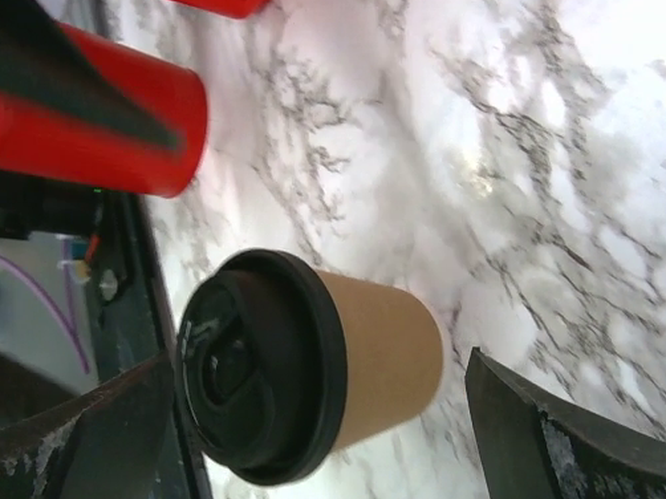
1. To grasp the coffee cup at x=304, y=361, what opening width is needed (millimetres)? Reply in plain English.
It's about 80 mm across.
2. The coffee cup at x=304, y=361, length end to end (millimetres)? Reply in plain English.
About 112 mm.
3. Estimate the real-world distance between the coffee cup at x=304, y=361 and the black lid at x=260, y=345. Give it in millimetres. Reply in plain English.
~15 mm
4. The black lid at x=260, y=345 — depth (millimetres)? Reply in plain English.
That's 167 mm.
